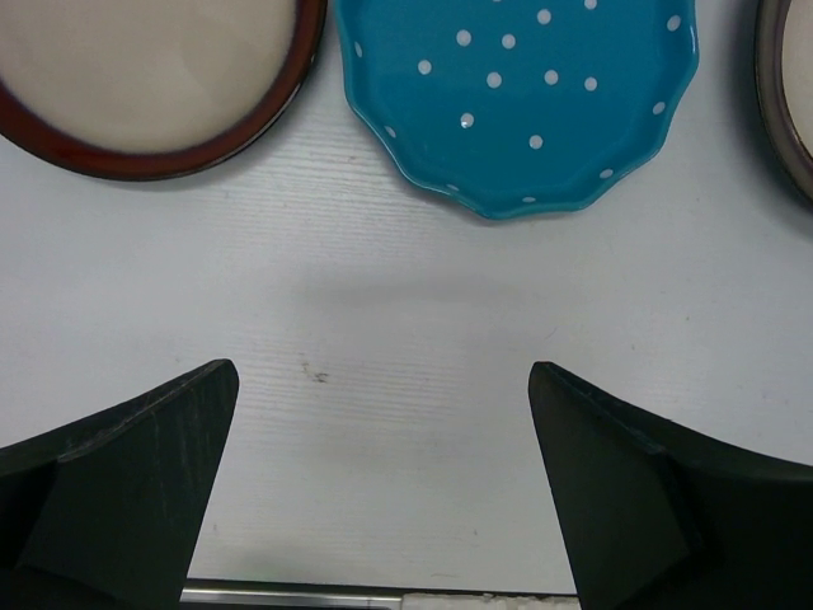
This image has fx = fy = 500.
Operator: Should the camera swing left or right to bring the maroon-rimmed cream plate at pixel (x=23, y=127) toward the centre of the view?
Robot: left
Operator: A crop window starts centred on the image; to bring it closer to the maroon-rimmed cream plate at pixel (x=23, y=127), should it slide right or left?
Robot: left
